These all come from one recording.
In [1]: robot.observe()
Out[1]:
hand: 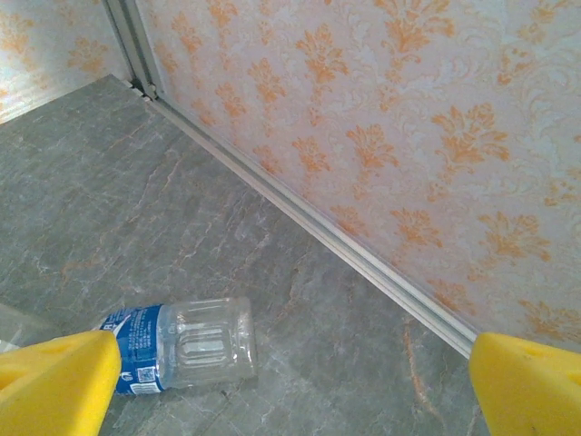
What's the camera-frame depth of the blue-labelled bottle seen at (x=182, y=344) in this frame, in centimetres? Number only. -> 27.3
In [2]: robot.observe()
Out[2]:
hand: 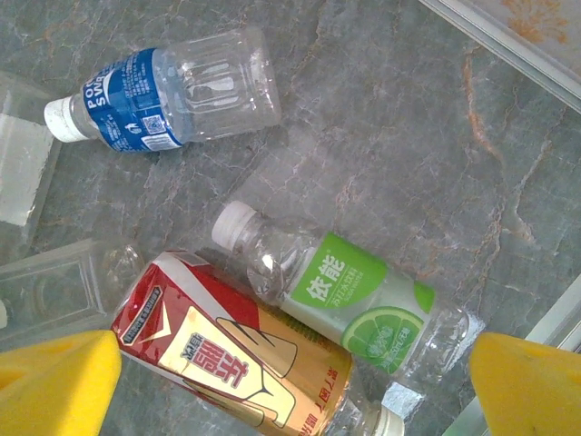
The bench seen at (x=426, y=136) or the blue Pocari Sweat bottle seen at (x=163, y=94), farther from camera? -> bench
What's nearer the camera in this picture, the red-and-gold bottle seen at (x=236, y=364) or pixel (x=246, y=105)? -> red-and-gold bottle seen at (x=236, y=364)
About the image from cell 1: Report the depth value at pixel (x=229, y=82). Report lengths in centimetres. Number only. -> 43.7
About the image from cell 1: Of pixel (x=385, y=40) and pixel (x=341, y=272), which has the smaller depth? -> pixel (x=385, y=40)
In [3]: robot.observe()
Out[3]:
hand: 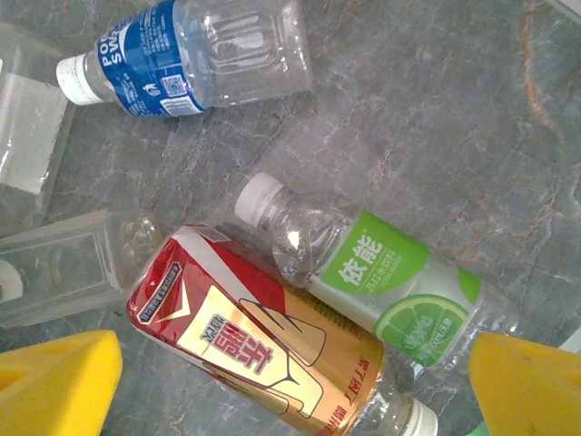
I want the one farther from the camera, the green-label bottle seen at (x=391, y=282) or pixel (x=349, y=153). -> pixel (x=349, y=153)
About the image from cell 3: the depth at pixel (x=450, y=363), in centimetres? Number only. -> 17.8
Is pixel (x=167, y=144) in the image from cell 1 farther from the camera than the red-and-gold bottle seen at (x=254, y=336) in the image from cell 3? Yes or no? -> yes
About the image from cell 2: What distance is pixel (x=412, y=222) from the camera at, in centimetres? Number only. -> 25.7
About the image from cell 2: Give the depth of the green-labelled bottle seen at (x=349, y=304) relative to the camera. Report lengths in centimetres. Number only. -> 20.1
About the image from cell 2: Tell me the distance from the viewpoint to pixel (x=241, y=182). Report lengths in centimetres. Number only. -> 27.2
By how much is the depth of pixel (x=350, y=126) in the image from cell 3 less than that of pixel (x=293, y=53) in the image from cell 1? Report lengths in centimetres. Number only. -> 8.7
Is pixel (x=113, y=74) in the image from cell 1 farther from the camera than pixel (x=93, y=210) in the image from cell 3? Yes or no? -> yes
